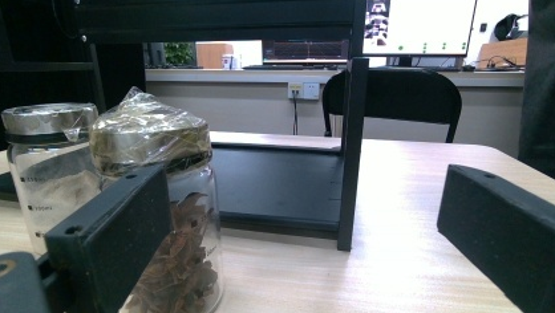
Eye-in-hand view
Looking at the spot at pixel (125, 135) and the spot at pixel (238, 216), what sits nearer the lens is the spot at pixel (125, 135).
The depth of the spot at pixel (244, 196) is 0.32 m.
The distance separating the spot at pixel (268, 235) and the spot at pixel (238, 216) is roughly 0.03 m.
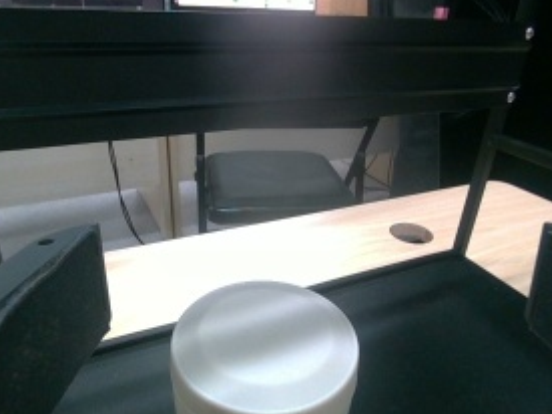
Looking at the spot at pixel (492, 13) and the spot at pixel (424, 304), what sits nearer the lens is the spot at pixel (424, 304).
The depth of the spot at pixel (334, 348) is 0.15 m.
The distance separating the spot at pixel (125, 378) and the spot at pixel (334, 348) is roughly 0.23 m.
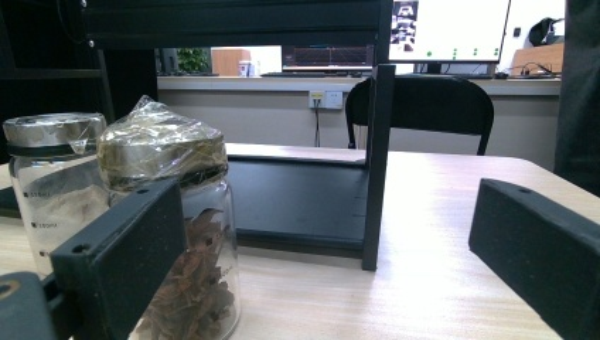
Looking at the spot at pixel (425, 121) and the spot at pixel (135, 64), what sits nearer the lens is the spot at pixel (425, 121).
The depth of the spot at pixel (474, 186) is 0.44 m.
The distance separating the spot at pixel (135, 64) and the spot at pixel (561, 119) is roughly 1.91 m.
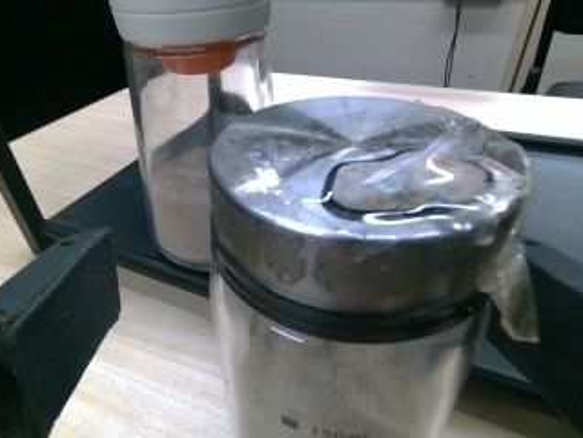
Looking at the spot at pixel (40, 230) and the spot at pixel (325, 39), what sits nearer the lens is the spot at pixel (40, 230).
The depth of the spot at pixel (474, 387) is 0.16 m.
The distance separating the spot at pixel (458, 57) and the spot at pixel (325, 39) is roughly 0.50 m.
